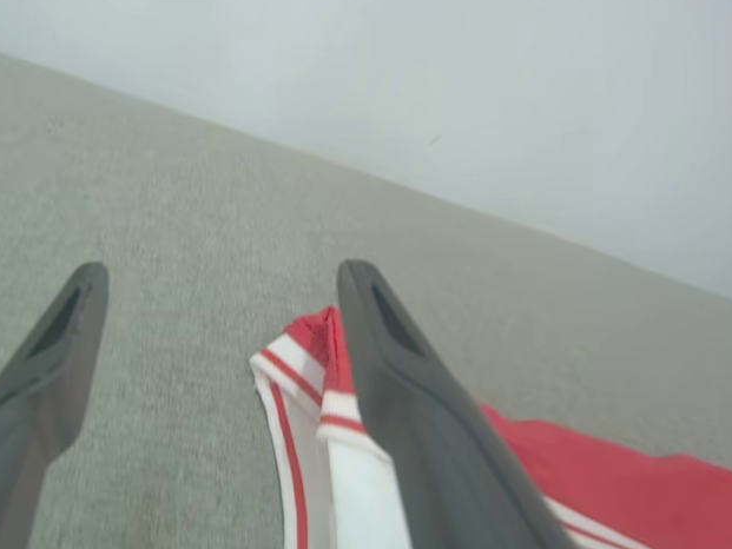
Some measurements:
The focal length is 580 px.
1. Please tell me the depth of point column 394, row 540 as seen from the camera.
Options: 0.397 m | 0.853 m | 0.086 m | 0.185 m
0.185 m
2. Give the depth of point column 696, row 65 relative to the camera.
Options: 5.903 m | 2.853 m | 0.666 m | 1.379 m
0.666 m
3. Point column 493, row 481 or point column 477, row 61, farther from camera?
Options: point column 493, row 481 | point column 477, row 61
point column 477, row 61
